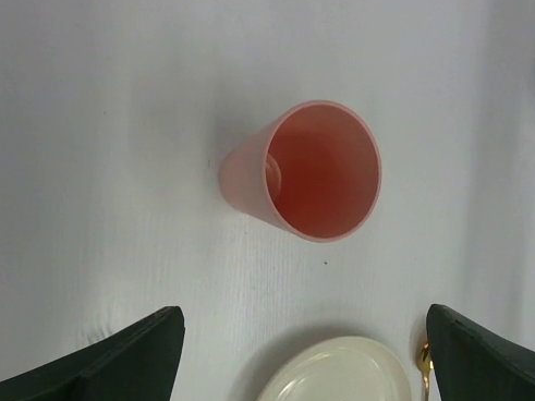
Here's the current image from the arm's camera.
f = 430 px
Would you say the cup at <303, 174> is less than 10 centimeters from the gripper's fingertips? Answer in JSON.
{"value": false}

